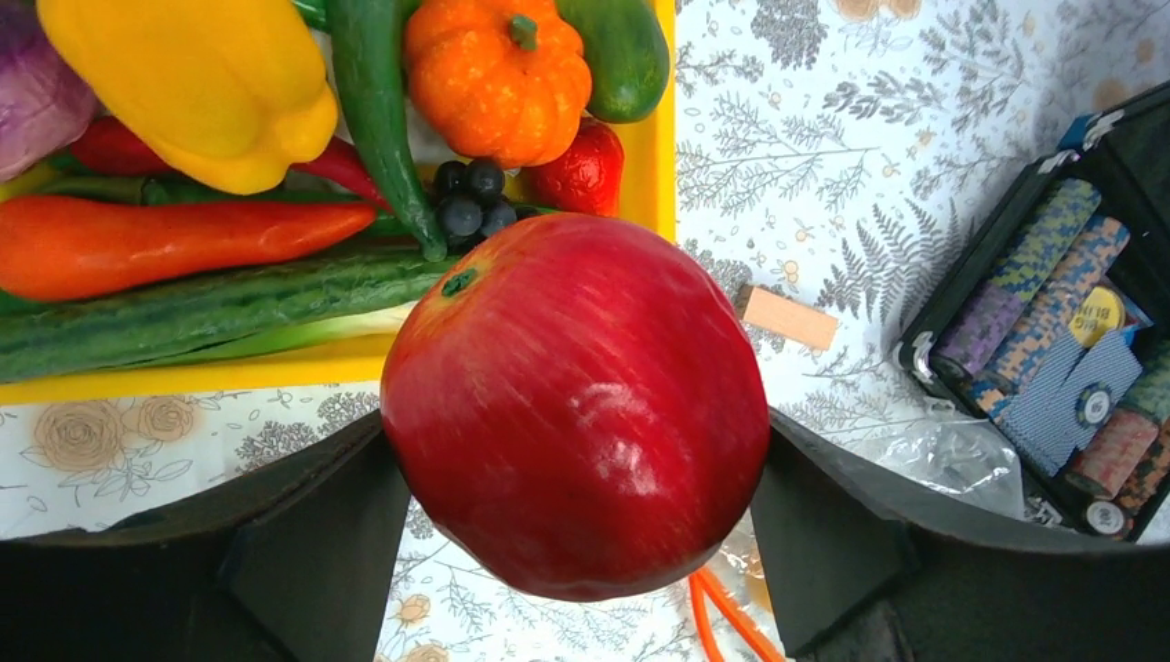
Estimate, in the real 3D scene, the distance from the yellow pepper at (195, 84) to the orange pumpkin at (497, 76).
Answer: 0.103 m
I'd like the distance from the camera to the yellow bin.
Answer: I'd say 0.285 m.
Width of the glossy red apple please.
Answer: Close to 0.074 m.
